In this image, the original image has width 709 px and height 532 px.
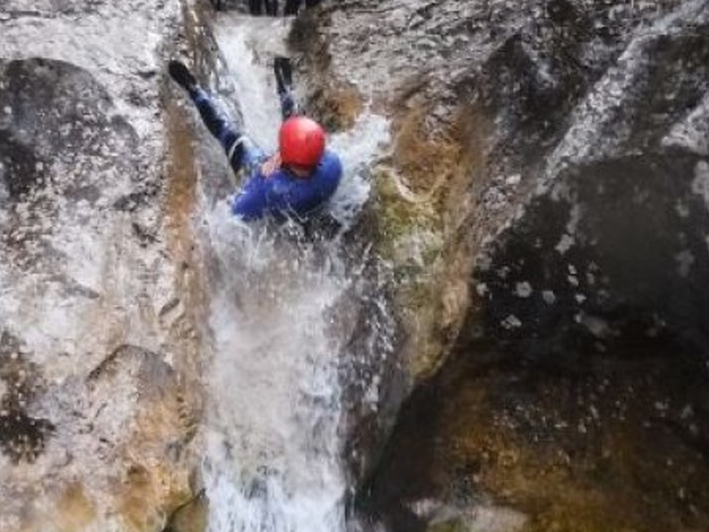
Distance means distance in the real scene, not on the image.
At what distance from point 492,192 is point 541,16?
1.44m

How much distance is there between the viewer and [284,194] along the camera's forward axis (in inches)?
283

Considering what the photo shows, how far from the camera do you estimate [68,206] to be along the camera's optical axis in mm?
6733

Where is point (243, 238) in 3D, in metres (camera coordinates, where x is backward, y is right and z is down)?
(-7.34, -0.77, -0.19)

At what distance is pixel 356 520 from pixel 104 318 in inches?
75.7

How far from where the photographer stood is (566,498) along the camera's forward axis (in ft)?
19.2

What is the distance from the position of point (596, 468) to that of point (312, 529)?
1688 millimetres

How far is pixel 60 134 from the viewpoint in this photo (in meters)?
6.94

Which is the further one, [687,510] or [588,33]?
[588,33]

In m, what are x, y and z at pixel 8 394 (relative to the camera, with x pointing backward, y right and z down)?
(-5.97, -1.97, 0.73)

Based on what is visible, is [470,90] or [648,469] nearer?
[648,469]

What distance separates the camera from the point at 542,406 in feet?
19.6

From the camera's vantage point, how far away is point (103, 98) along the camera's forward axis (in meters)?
7.14

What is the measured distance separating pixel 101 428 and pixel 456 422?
2019 mm

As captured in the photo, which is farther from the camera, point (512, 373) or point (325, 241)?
point (325, 241)

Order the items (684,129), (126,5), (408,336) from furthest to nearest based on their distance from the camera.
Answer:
(126,5) > (408,336) > (684,129)

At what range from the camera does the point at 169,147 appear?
728cm

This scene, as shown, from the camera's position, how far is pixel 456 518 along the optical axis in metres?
6.02

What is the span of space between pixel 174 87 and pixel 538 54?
2590 mm

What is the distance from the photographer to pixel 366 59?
8.48 m

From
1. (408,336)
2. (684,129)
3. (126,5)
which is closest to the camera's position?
(684,129)

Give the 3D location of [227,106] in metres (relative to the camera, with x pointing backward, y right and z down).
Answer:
(-8.39, -1.00, -1.26)

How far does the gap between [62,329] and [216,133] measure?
2213mm
